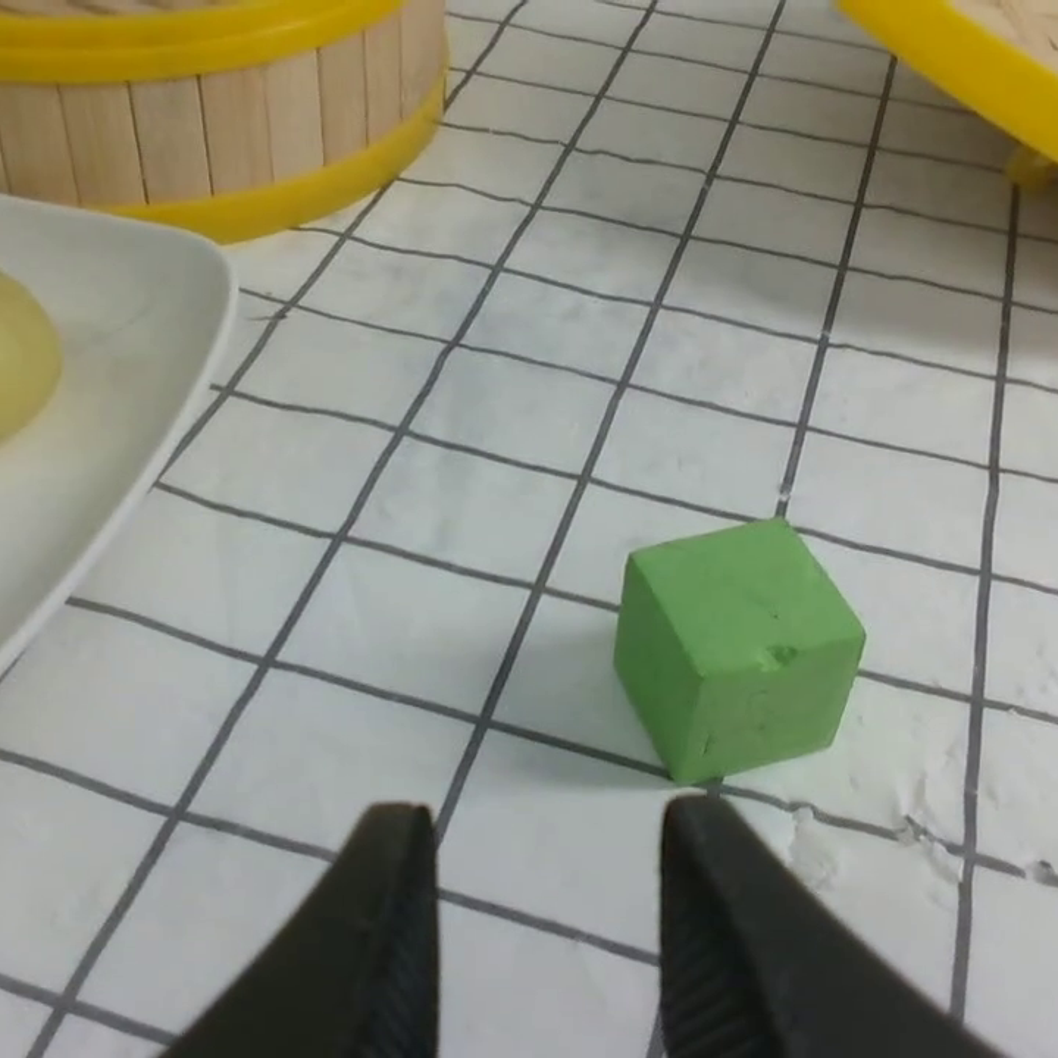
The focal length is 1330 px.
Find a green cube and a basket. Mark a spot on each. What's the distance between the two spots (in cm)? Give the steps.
Green cube: pixel (741, 637), depth ~ 24.3 cm
Basket: pixel (206, 115), depth ~ 36.5 cm
Difference in the image plane ~ 18.3 cm
Depth difference = 36.5 - 24.3 = 12.2 cm
Total distance = sqrt(difference in the image plane**2 + depth difference**2) = sqrt(18.3**2 + 12.2**2) = 22.0 cm
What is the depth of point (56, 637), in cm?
28.1
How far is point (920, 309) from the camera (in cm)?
38.2
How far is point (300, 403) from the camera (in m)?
0.34
